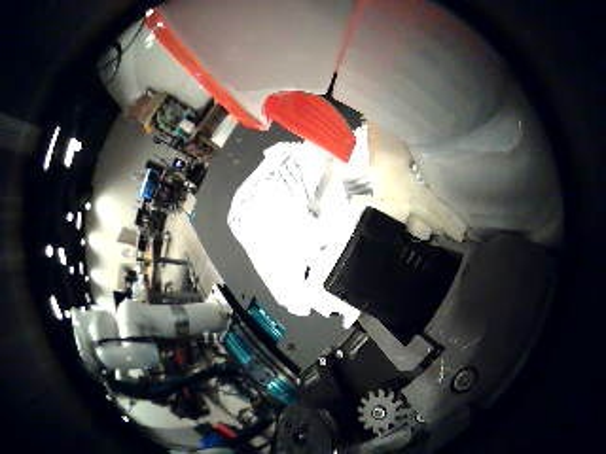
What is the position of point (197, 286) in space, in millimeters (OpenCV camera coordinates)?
(-1573, 950, 1766)

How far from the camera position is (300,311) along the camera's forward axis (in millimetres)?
188

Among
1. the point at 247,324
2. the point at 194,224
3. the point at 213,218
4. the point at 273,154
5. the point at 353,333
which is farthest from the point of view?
the point at 194,224

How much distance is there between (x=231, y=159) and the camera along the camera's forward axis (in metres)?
0.448

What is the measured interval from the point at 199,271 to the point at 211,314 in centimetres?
201.9

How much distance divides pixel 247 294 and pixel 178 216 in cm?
427.7

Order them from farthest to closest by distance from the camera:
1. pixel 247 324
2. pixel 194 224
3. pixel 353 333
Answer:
pixel 194 224 → pixel 247 324 → pixel 353 333

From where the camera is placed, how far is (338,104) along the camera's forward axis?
279mm

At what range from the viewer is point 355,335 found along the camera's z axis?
15.9 cm

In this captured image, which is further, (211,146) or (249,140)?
(211,146)

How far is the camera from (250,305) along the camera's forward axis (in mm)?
262

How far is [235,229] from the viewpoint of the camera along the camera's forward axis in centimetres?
29.4

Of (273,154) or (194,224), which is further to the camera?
(194,224)

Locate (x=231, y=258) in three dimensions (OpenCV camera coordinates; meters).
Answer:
(-0.164, 0.080, 0.313)

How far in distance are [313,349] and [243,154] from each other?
1.727 ft

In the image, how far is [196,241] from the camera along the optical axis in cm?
213.0

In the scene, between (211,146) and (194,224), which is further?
(211,146)

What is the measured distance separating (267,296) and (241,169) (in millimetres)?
353

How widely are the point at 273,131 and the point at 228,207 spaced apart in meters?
0.254

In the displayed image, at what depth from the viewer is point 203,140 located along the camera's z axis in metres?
0.929

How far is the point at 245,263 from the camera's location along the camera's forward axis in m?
0.287

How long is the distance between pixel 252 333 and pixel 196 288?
221.2cm

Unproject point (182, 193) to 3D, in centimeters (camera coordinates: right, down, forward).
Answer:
(-336.0, -85.9, 326.9)
